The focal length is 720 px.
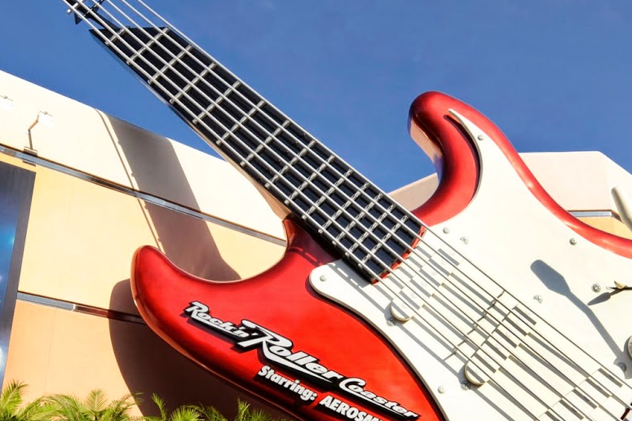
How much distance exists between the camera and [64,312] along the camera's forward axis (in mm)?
16191

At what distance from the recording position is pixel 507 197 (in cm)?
1518

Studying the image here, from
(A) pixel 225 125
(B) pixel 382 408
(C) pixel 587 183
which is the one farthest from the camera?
(C) pixel 587 183

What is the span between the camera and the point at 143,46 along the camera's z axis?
17.8 m

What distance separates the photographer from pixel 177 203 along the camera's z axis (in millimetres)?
19335

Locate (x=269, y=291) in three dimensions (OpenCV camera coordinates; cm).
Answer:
(-89, 158, 1391)

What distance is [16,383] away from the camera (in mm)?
14448

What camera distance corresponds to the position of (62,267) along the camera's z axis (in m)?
16.6

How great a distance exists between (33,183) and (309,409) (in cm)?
850

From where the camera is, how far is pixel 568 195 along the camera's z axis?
2211 centimetres

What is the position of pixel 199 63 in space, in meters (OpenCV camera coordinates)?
(-2.77, -3.48, 17.76)

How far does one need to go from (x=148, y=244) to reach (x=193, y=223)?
1568 mm

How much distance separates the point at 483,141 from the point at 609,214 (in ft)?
26.2

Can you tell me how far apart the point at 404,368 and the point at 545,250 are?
3915 millimetres

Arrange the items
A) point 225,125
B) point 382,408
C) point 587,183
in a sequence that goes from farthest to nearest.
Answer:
point 587,183, point 225,125, point 382,408

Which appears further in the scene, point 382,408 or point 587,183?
point 587,183

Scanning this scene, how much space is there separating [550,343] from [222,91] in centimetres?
932

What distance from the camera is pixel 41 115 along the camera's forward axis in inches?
697

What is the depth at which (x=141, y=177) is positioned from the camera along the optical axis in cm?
1886

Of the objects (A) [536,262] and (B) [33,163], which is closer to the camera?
(A) [536,262]

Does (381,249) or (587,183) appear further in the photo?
(587,183)

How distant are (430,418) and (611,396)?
3273 mm

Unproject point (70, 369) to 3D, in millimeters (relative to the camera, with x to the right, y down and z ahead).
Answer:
(-5345, 3479, 15749)
